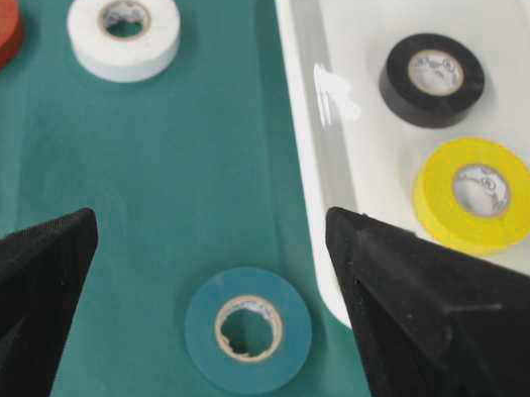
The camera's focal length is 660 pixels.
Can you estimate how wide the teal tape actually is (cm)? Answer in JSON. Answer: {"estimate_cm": 7.1}
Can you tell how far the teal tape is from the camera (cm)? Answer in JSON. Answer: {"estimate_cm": 35.7}
